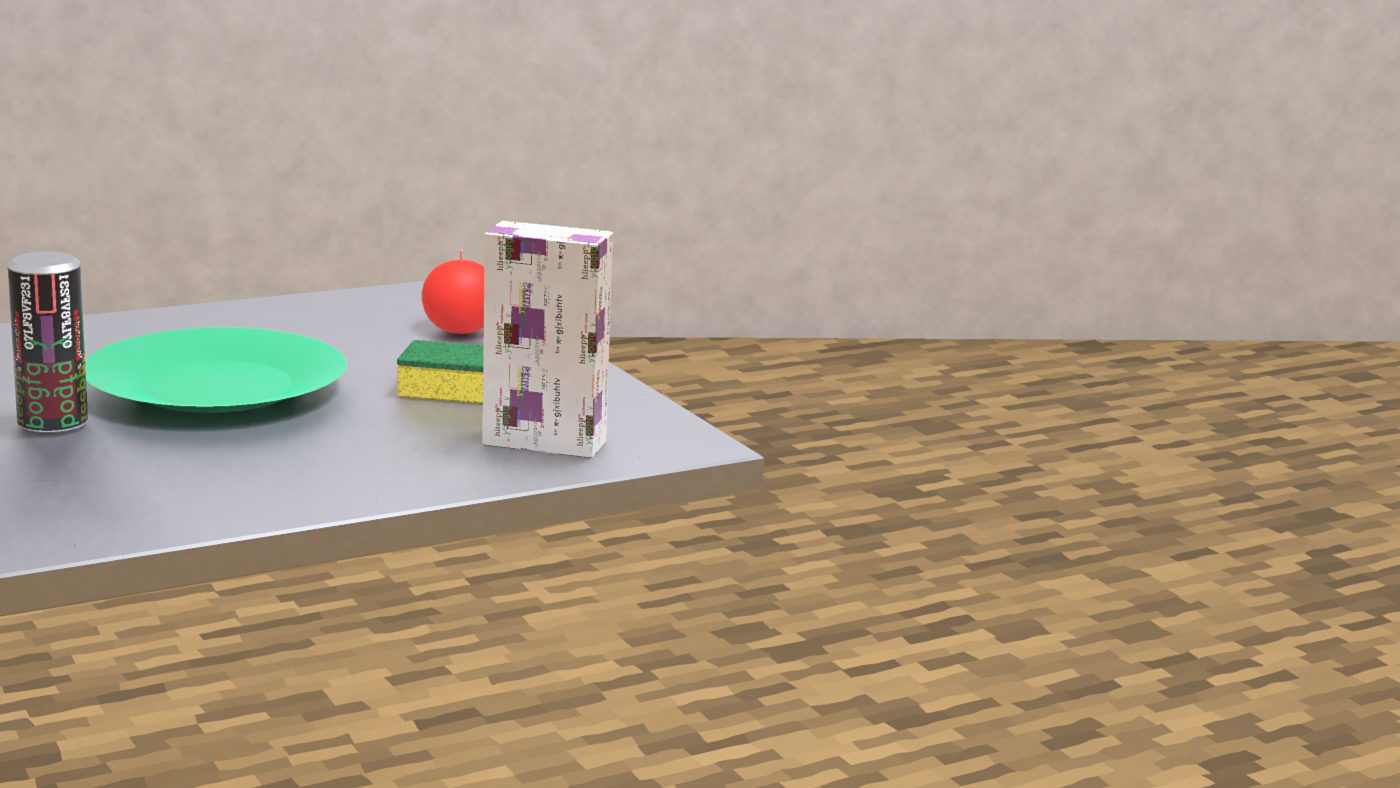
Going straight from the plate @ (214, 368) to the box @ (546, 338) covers 0.3 m.
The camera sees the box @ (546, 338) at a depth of 1.6 m.
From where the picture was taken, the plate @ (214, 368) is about 1.8 m away.
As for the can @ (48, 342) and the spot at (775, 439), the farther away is the spot at (775, 439).
